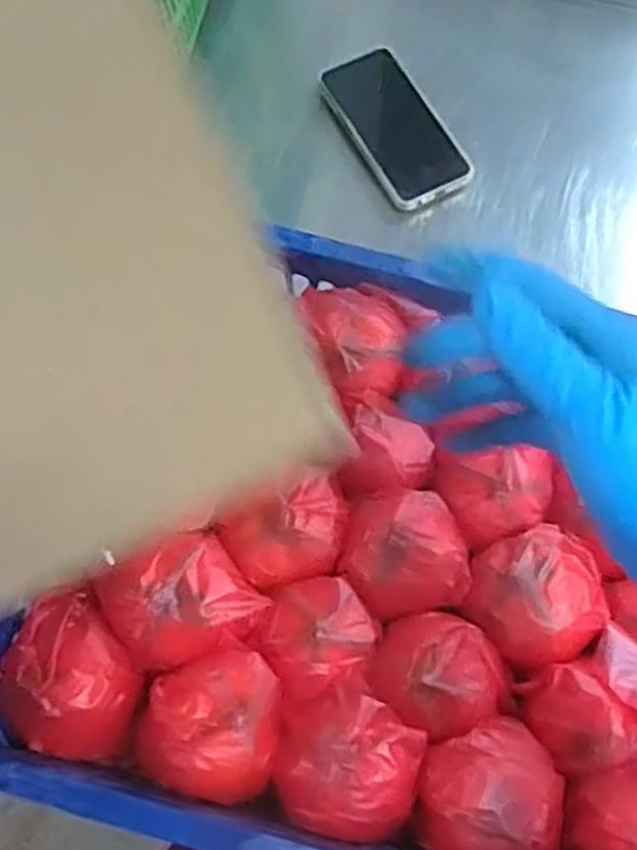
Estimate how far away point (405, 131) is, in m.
0.672
